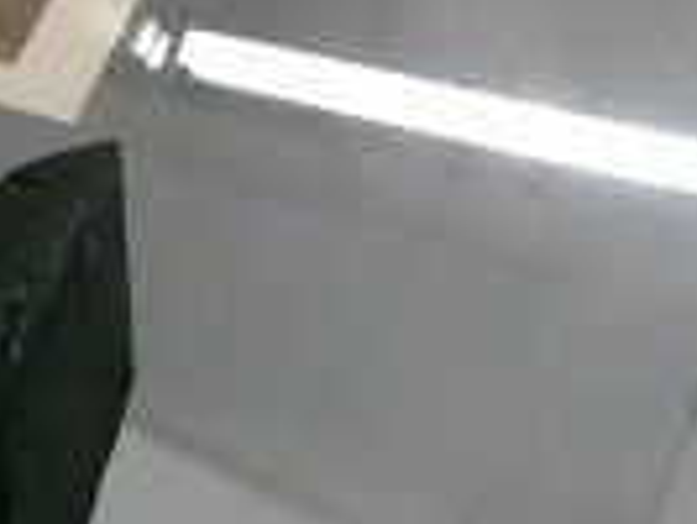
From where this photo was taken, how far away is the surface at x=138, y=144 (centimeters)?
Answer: The depth is 21.2 cm.
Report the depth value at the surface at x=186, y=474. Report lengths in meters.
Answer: 0.174 m from the camera.
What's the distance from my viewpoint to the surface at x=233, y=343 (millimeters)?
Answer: 184 mm or so.
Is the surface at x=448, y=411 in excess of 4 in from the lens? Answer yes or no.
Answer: Yes
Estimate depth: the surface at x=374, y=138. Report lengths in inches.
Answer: Somewhere near 7.7 in.
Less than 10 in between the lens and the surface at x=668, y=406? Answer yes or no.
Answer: Yes
